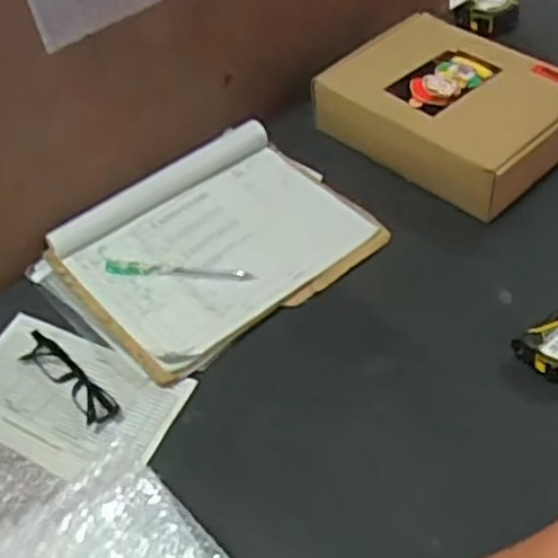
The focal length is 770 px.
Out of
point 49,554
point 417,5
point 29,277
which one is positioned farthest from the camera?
point 417,5

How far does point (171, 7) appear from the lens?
783 millimetres

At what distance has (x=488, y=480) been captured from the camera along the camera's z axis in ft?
2.056

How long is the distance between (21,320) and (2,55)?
257mm

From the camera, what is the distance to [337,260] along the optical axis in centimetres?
80.6

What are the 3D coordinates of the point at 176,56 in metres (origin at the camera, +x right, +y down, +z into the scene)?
(-0.109, -0.237, 0.826)

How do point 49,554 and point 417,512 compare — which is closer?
point 49,554

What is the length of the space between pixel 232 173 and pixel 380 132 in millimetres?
176

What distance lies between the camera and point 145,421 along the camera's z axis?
0.709 m

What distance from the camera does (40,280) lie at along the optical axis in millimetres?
838

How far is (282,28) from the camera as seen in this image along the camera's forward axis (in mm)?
879

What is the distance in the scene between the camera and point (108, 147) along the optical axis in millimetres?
854

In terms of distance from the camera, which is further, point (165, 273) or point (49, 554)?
point (165, 273)

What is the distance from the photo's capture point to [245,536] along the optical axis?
62.5 centimetres

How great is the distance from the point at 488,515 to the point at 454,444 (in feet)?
0.216

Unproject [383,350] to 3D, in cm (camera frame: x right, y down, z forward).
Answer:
(9.9, 6.7, 73.2)

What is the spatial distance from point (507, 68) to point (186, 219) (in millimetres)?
408

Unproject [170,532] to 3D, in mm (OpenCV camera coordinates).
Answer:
(-71, 167, 514)

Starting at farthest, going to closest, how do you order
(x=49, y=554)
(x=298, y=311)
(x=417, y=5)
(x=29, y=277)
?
(x=417, y=5) > (x=29, y=277) > (x=298, y=311) > (x=49, y=554)

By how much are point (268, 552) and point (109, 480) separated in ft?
0.482

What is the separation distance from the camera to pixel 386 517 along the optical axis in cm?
62.4

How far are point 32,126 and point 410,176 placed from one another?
1.363ft

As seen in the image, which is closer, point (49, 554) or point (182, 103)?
point (49, 554)
